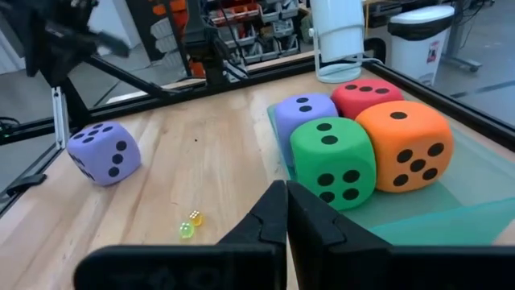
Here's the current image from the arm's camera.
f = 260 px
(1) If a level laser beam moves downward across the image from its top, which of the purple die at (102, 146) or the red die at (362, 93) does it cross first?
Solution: The red die.
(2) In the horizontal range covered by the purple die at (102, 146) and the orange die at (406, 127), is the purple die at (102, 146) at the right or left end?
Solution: Left.
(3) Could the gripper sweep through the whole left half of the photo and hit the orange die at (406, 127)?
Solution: No.
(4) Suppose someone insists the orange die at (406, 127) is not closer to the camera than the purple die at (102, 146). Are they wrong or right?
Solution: Wrong.
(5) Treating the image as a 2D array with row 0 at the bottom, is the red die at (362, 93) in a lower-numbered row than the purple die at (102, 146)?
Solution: No.
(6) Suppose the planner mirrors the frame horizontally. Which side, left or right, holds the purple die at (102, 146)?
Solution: Right.
